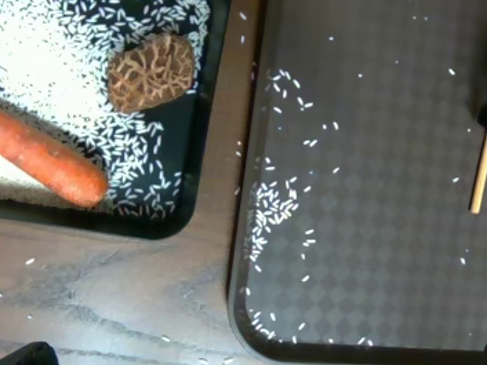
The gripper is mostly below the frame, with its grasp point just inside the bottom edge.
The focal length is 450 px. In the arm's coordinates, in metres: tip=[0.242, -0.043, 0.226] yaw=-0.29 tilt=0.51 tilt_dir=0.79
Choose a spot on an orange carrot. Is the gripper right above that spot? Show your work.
Orange carrot: at (58, 168)
Where the gripper would land: (186, 246)
Gap right in the picture: about -0.080 m
Gap up in the picture: about 0.052 m
Picture right, in the arm's axes = (cos(yaw), sin(yaw)) = (cos(-0.29), sin(-0.29)) = (0.958, -0.286)
Picture up, in the arm's axes = (-sin(yaw), cos(yaw)) = (0.286, 0.958)
Move = gap right * picture right + gap up * picture up = -0.080 * (0.958, -0.286) + 0.052 * (0.286, 0.958) = (-0.062, 0.073) m
New position = tip + move = (0.242, -0.043) + (-0.062, 0.073) = (0.180, 0.030) m
Distance to move = sqrt((-0.062)^2 + 0.073^2) = 0.096 m
Lined up (within 0.02 m)? 0.096 >= 0.02, so no
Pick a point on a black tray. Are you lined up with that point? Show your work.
Black tray: at (393, 307)
Where the gripper would land: (186, 246)
Gap right in the picture: about 0.166 m
Gap up in the picture: about -0.052 m
Picture right, in the arm's axes = (cos(yaw), sin(yaw)) = (cos(-0.29), sin(-0.29)) = (0.958, -0.286)
Picture up, in the arm's axes = (-sin(yaw), cos(yaw)) = (0.286, 0.958)
Move = gap right * picture right + gap up * picture up = 0.166 * (0.958, -0.286) + (-0.052) * (0.286, 0.958) = (0.144, -0.097) m
New position = tip + move = (0.242, -0.043) + (0.144, -0.097) = (0.386, -0.140) m
Distance to move = sqrt(0.144^2 + (-0.097)^2) = 0.174 m
Lined up (within 0.02 m)? 0.174 >= 0.02, so no
